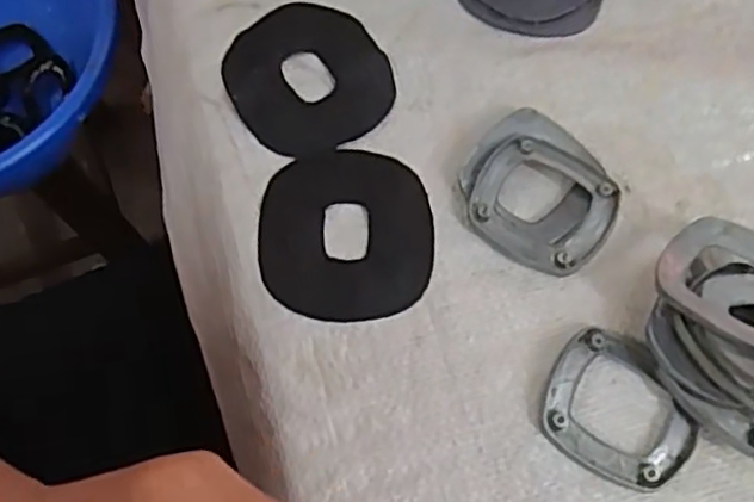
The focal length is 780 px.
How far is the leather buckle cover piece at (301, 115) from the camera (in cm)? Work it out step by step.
Endpoints: (263, 16), (357, 141)
True size ≈ 7.7 cm
Size in the image = √((357 - 263)² + (141 - 16)²) = 156 px
Distance = focal length × true size / size in the image = 780 × 7.7 / 156 = 38.5 cm
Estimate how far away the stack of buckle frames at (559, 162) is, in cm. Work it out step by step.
Endpoints: (474, 145), (603, 245)
True size ≈ 7.4 cm
Size in the image = √((603 - 474)² + (245 - 145)²) = 163 px
Distance = focal length × true size / size in the image = 780 × 7.4 / 163 = 35.4 cm
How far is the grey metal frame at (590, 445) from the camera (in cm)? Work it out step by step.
Endpoints: (550, 370), (693, 452)
True size ≈ 6.8 cm
Size in the image = √((693 - 550)² + (452 - 370)²) = 165 px
Distance = focal length × true size / size in the image = 780 × 6.8 / 165 = 32.1 cm
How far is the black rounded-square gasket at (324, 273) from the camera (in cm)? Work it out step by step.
Endpoints: (257, 236), (434, 236)
True size ≈ 7.9 cm
Size in the image = 434 - 257 = 177 px
Distance = focal length × true size / size in the image = 780 × 7.9 / 177 = 34.8 cm
